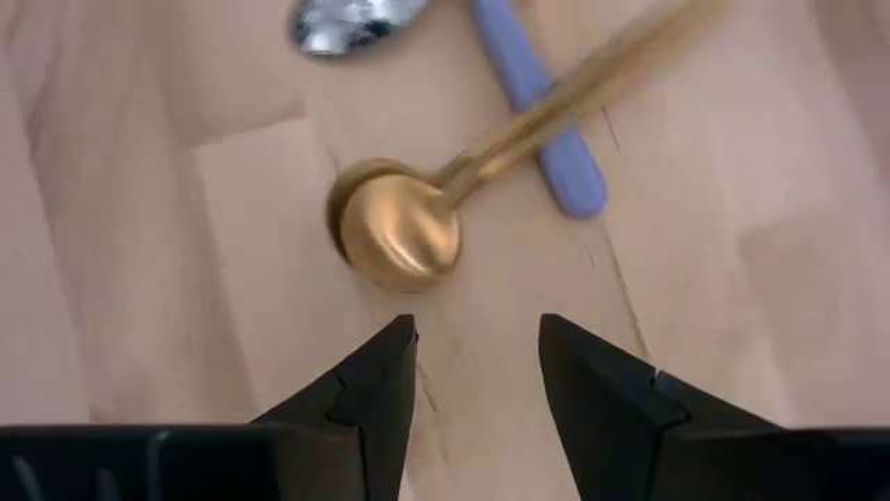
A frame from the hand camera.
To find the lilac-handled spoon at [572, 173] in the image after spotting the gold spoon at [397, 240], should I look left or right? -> right
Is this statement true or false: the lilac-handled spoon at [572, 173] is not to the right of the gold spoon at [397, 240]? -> false
